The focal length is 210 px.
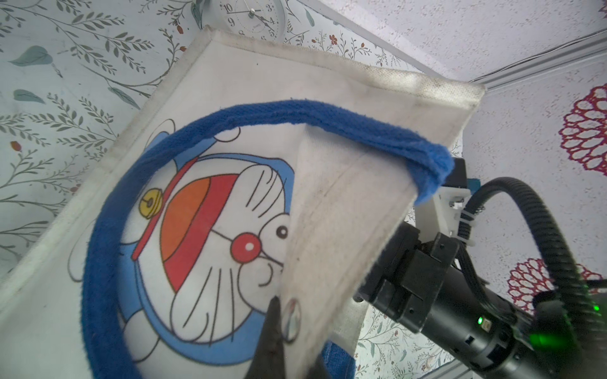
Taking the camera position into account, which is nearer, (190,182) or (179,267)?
(179,267)

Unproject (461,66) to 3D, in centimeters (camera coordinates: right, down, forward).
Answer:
(49.0, -32.2, 59.8)

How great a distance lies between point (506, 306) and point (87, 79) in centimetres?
43.2

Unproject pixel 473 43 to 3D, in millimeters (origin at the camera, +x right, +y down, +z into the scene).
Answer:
(450, -331, 515)

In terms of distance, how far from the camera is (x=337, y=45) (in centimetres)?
40.1

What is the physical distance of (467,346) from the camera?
0.458 feet

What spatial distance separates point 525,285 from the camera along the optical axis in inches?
21.65

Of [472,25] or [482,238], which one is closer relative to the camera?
[472,25]

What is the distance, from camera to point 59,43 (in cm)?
22.9

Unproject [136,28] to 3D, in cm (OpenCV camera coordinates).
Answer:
(-18.9, -18.6, 26.2)

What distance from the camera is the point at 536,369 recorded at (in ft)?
0.433

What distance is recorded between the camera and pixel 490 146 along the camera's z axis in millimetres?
627

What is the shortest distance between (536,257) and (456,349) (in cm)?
65.0

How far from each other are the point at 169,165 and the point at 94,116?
0.549 ft

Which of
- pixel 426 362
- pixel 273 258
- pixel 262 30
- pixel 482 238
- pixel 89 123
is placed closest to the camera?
pixel 273 258

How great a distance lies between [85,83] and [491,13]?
721mm

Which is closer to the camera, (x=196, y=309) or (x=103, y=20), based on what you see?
(x=196, y=309)

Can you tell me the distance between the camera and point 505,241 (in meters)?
0.587

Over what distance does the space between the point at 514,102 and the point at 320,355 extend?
33.73 inches

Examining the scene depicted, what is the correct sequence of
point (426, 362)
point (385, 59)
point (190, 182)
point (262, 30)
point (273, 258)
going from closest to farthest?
1. point (273, 258)
2. point (190, 182)
3. point (262, 30)
4. point (385, 59)
5. point (426, 362)

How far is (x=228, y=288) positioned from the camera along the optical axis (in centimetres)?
11.8

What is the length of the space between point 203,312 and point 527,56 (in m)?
0.885

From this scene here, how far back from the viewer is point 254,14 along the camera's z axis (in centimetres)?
28.5
